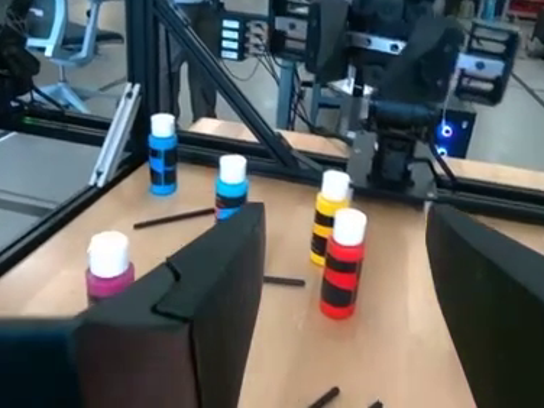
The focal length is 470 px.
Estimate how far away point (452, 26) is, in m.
0.308
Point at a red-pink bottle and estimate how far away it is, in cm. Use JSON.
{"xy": [109, 277], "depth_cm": 33.1}
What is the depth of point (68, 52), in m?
2.738
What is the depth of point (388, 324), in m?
0.425
